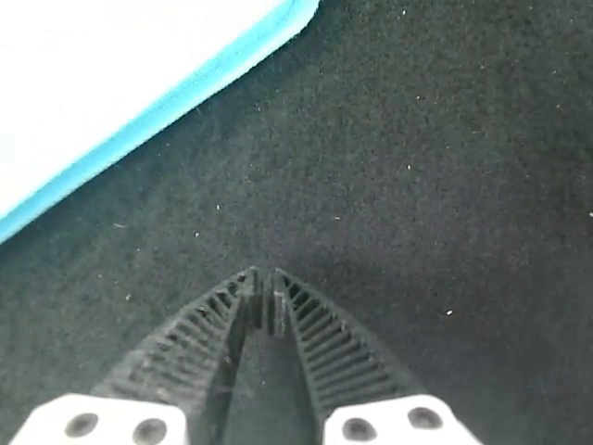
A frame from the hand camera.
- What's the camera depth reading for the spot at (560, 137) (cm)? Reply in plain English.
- It's about 14.5 centimetres away.
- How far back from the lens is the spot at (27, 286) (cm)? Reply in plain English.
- Around 14.6 centimetres.
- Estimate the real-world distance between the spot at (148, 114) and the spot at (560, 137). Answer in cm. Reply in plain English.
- Looks like 14.3 centimetres.
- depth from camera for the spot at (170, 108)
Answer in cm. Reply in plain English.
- It's 14.9 centimetres away.
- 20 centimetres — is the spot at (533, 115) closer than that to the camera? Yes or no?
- Yes.
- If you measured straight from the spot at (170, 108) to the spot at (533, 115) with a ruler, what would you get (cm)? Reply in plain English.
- Close to 12.6 centimetres.
